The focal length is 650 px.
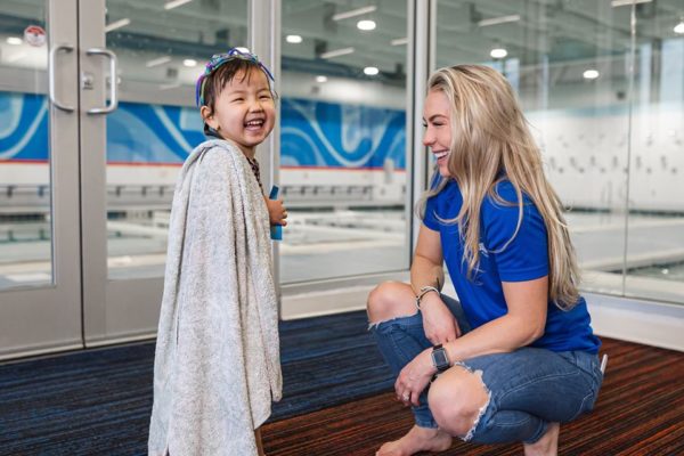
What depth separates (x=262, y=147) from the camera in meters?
3.35

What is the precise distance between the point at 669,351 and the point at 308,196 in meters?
2.08

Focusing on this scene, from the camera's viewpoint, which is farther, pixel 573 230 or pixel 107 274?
pixel 573 230

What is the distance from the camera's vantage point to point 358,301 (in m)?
3.79

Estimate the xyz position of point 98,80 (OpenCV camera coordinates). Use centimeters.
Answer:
(-103, -62, 276)

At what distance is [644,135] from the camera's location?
3457 mm

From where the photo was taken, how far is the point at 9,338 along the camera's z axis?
2.62 metres

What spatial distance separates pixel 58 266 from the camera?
8.87 ft

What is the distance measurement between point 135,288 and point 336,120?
5.45ft

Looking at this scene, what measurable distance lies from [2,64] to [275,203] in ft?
5.69

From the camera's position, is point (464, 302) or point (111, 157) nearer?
point (464, 302)

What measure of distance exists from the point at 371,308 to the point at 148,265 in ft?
5.79

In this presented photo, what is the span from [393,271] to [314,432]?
2.36 m

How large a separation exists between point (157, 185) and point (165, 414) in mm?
1956

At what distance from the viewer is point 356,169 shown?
13.7ft

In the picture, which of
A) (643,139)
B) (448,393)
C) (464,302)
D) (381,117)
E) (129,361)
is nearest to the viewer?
(448,393)

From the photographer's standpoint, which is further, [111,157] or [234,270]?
[111,157]

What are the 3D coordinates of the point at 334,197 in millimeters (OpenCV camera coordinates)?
(-48, -196, 4227)

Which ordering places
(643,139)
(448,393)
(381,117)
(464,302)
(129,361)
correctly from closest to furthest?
(448,393) < (464,302) < (129,361) < (643,139) < (381,117)

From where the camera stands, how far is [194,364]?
129 centimetres

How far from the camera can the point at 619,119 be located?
3709 mm

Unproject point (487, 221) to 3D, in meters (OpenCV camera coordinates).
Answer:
(0.29, -0.01, 1.32)

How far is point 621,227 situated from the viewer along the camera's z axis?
355cm
